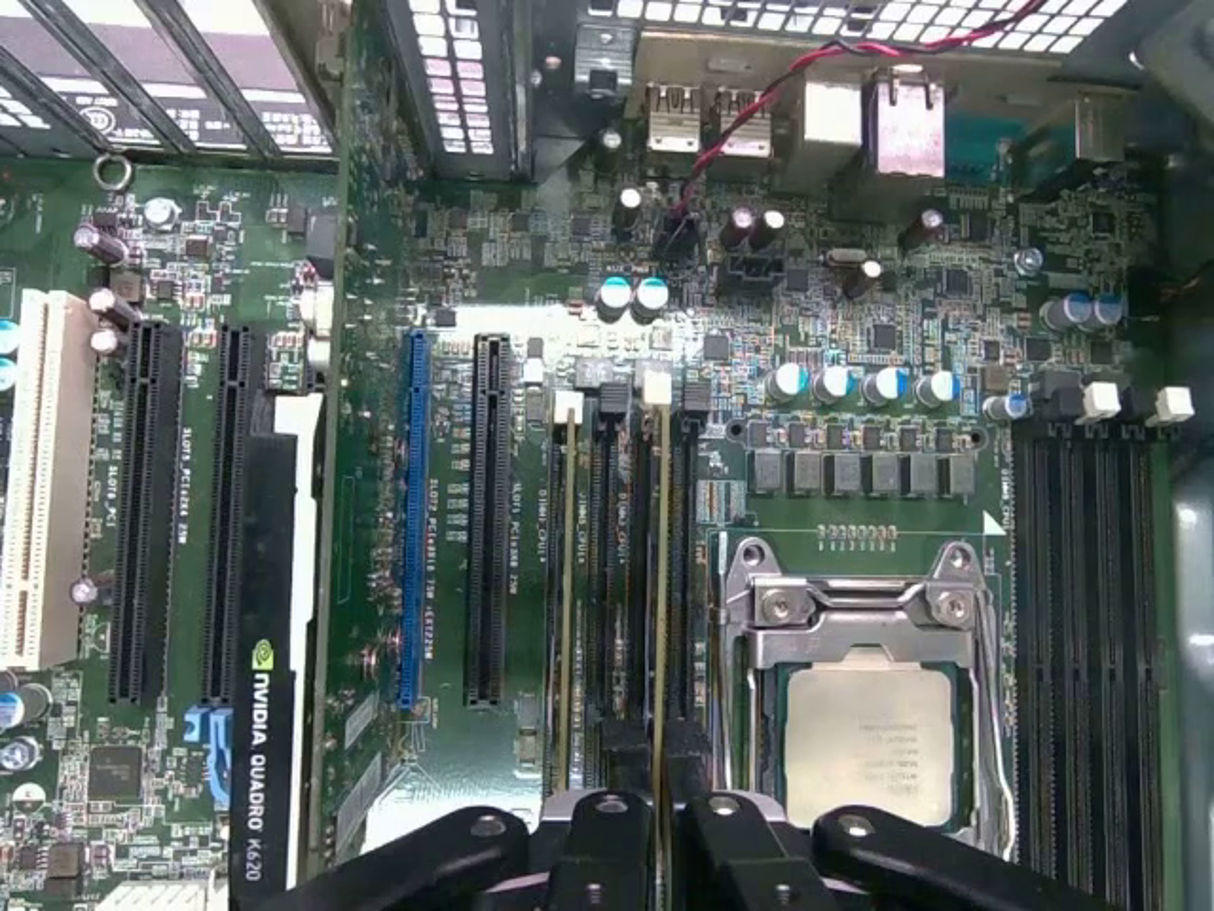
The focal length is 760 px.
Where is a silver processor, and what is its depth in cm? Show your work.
Position in the image: (871, 746)
Edge pixels: (786, 736), (953, 736)
Apparent size = 953 − 786 = 167 px
Actual size ≈ 4.3 cm
Distance = focal length × actual size ÷ apparent size = 760 × 4.3 ÷ 167 = 19.6 cm
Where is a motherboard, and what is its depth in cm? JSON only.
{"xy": [873, 342], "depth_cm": 20.1}
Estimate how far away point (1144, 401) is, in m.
0.189
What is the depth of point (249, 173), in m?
0.190
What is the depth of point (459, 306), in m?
0.192
